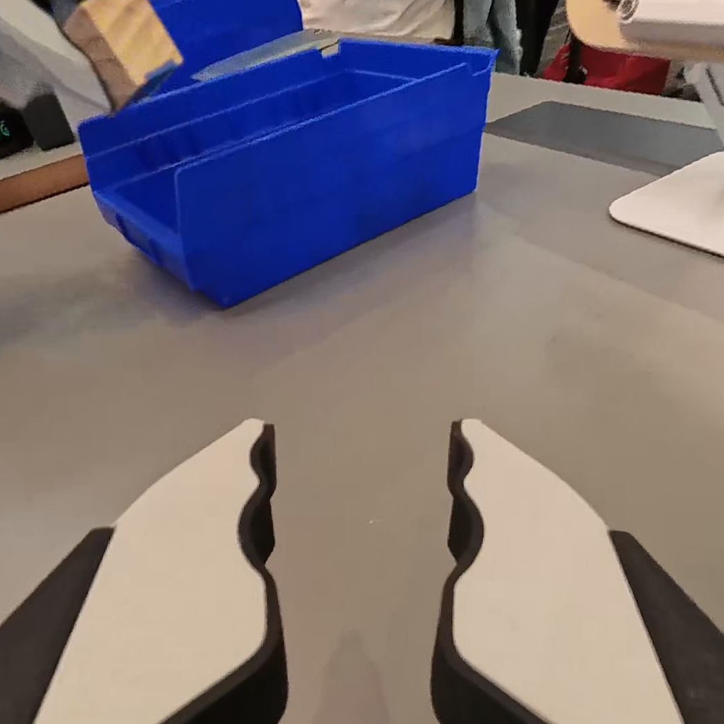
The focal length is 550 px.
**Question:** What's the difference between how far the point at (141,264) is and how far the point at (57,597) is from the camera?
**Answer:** around 0.448 meters

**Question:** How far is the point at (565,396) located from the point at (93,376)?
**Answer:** around 0.307 meters

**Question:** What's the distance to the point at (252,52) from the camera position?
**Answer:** around 0.899 meters

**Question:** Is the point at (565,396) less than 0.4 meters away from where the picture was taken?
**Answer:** yes

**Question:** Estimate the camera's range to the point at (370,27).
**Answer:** around 1.356 meters

